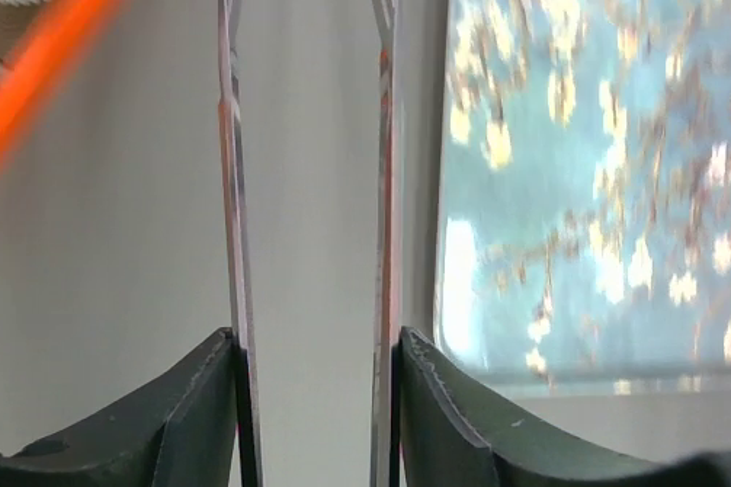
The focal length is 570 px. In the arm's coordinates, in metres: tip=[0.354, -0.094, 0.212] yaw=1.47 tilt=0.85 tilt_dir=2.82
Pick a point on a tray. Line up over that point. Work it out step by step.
Tray: pixel (609, 138)
Going straight down, the gripper lands at: (241, 285)
Error right in the image ~ 0.244 m
Error up in the image ~ 0.094 m
Image right, in the arm's axes = (cos(yaw), sin(yaw)) = (cos(1.47), sin(1.47)) = (0.101, 0.995)
Image up, in the arm's axes = (-sin(yaw), cos(yaw)) = (-0.995, 0.101)
Move = error right * image right + error up * image up = 0.244 * (0.101, 0.995) + 0.094 * (-0.995, 0.101) = (-0.069, 0.252) m
New position = tip + move = (0.354, -0.094) + (-0.069, 0.252) = (0.285, 0.158) m
Length of the move = sqrt((-0.069)**2 + 0.252**2) = 0.261 m
Lined up to begin with (within 0.02 m)? 0.261 >= 0.02, so no
